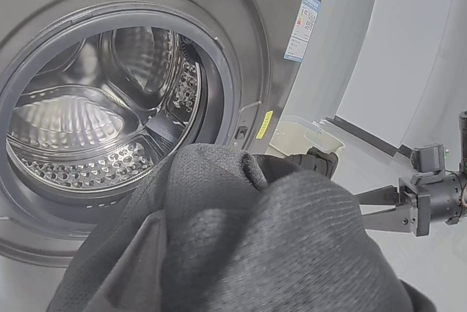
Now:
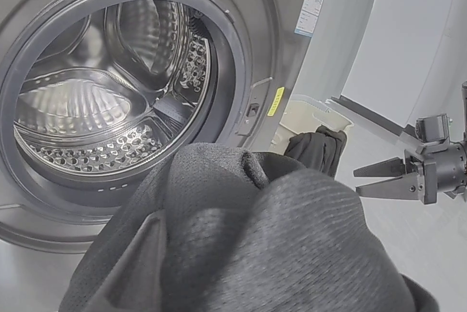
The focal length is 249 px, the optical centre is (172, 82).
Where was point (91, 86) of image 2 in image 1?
[85, 103]
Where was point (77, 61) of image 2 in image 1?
[72, 78]
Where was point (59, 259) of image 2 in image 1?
[45, 272]
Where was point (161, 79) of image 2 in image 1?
[154, 98]
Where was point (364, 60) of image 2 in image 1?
[358, 80]
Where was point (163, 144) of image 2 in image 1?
[154, 163]
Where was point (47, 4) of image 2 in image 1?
[43, 29]
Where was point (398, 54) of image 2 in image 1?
[392, 75]
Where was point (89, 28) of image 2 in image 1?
[85, 46]
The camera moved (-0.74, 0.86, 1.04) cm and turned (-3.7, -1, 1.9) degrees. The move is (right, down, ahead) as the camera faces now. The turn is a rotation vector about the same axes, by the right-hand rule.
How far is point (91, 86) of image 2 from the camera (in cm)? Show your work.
Same point in image 1: (85, 103)
Lens distortion: small
Corrected for the turn = (85, 103) rotated by (3.7, 1, -1.9) degrees = (91, 90)
Parallax in y = 90 - 86 = 4 px, too small to triangulate
Depth ≈ 55.8 cm
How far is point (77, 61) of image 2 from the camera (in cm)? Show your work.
Same point in image 1: (72, 78)
Lens distortion: small
Corrected for the turn = (72, 78) rotated by (3.7, 1, -1.9) degrees = (76, 65)
Parallax in y = 65 - 61 = 4 px, too small to triangulate
Depth ≈ 51.6 cm
